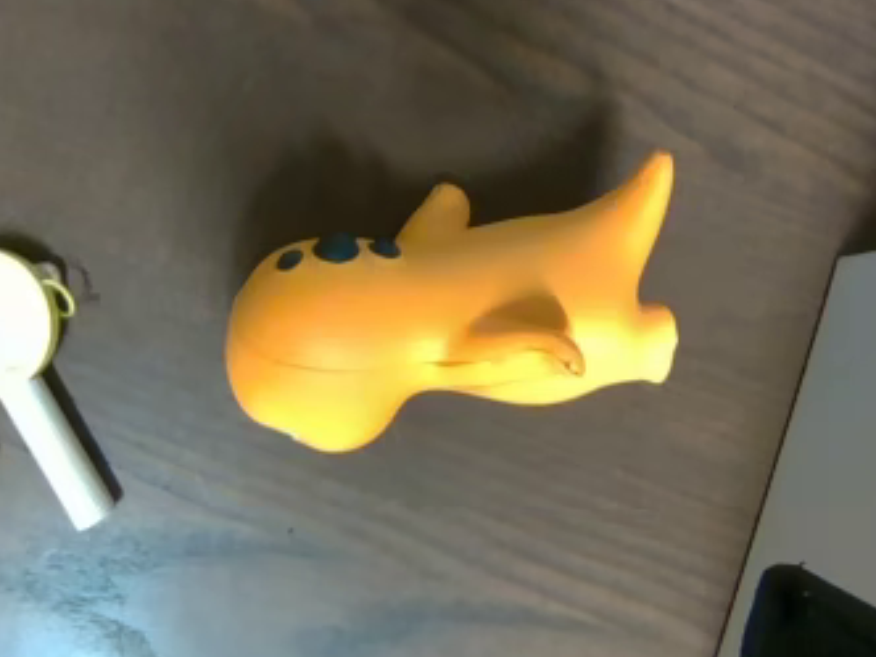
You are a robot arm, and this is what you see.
In top-left-origin pixel coordinates, would checking whether the y of the yellow toy is below the y of the short handle numerically return true?
yes

Leave the rightmost of the two items and take the other. Which one gets taken, the yellow toy or the short handle?
the short handle

Do you disagree or agree: the gripper isn't to the left of the short handle in the wrist camera image.
agree

If your eyes travel down the frame, which of the short handle or the yellow toy is the final one they meet?
the short handle

